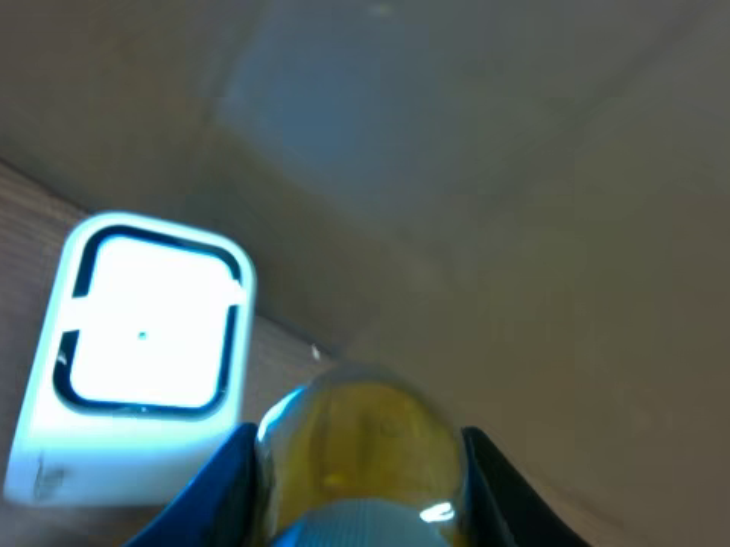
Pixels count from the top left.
[request] How far is the spot at pixel x=274, y=292 to the spot at pixel x=50, y=360?
Options: 19 in | 6 in | 11 in
[reply] 6 in
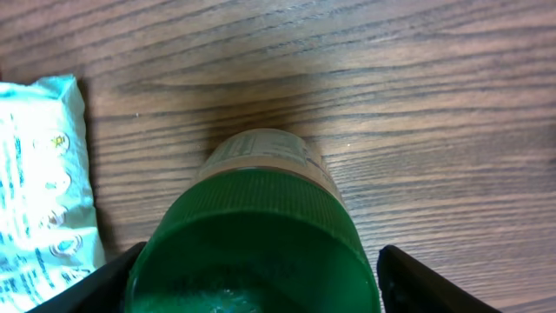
[request] How far is the spot at pixel x=110, y=14 to the spot at pixel x=529, y=188?
Options: 16 in | 5 in | 9 in | 3 in
[reply] 9 in
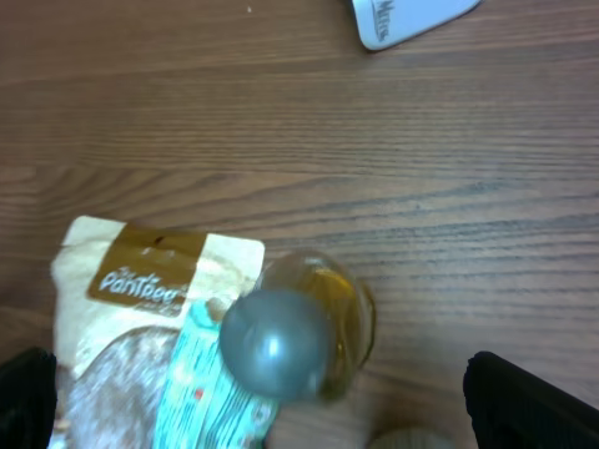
[request] How far is the spot at pixel x=441, y=166 to the spot at pixel x=195, y=241?
Options: 1 in | 7 in | 4 in | 2 in
[reply] 7 in
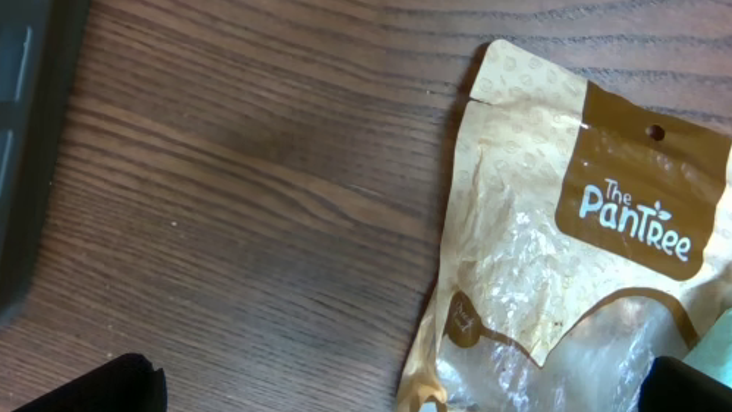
[request] How far is the spot at pixel x=587, y=329 to the spot at pixel x=336, y=376?
Options: 3 in | 5 in
[reply] 5 in
